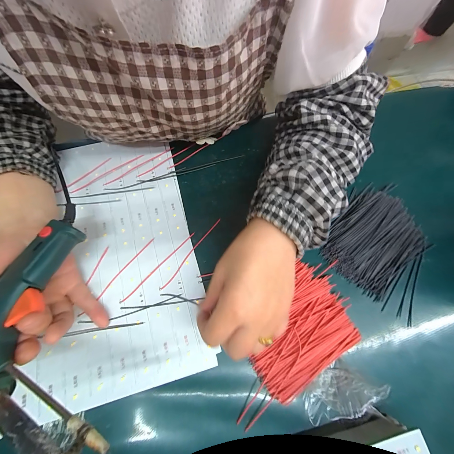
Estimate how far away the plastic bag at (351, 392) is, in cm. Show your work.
Endpoints: (313, 425), (363, 376)
Actual size ≈ 7.0 cm
Apparent size = √((363 - 313)² + (425 - 376)²) = 70 px
Focal length ≈ 210 px
Distance from the camera = focal length · actual size / apparent size = 210 · 7.0 / 70 = 21.0 cm
